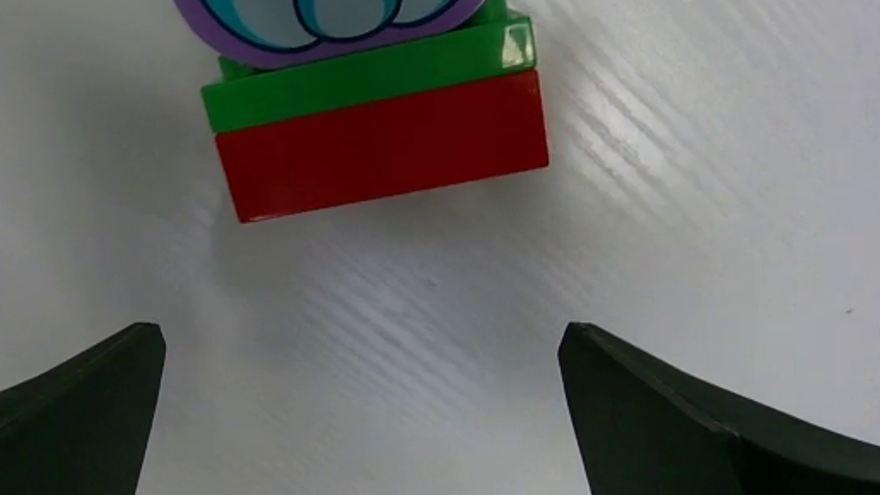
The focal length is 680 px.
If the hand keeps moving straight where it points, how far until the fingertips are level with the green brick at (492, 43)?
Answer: approx. 2.6 centimeters
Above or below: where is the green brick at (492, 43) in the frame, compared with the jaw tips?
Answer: above
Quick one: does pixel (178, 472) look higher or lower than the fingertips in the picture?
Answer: lower
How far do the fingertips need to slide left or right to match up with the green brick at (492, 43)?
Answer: right by 2.5 centimeters
